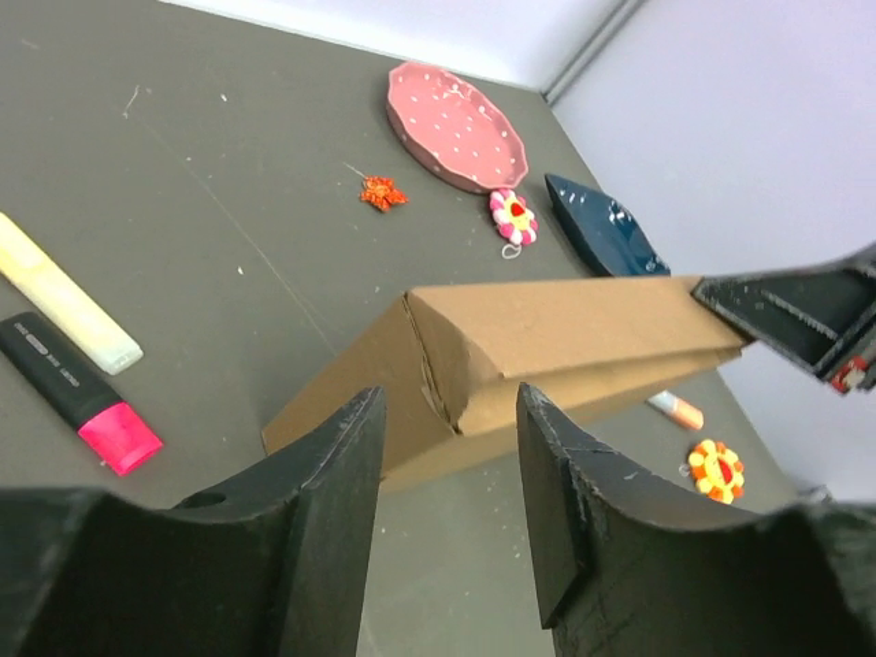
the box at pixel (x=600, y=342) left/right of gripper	right
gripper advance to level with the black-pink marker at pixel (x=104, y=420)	0.06 metres
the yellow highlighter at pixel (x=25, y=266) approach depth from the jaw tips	0.14 metres
